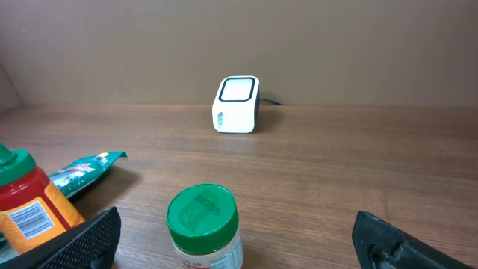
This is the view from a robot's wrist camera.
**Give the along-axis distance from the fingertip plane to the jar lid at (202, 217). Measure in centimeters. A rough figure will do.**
about 9 cm

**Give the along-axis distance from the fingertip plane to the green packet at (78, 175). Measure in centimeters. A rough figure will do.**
about 23 cm

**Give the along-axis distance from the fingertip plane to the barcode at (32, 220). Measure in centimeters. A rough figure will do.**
about 10 cm

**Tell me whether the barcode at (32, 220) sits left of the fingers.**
yep

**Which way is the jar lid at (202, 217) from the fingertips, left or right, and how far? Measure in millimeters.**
31 mm left

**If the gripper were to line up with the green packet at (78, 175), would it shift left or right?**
left

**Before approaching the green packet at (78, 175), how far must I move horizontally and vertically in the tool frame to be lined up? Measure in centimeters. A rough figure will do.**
24 cm left, 14 cm down

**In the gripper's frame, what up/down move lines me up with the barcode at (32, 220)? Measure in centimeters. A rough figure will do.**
10 cm down

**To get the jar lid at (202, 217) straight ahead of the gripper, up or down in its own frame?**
down

